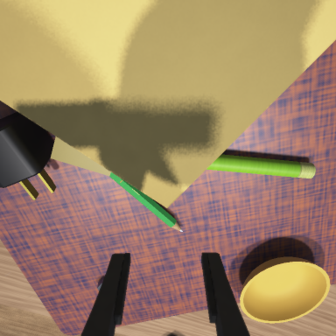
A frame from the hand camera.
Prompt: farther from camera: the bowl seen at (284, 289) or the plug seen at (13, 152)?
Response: the bowl

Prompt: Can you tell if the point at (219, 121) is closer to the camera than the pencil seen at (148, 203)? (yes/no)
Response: yes

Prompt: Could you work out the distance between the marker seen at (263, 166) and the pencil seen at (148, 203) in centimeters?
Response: about 8.6 centimetres

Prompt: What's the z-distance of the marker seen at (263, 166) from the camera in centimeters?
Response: about 19.9 centimetres

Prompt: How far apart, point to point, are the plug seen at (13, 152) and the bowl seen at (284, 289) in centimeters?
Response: about 25.7 centimetres

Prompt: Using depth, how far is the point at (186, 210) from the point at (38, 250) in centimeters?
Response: about 12.4 centimetres

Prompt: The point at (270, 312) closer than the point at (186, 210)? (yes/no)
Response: no

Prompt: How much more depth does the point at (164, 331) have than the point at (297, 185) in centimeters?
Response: about 8.3 centimetres

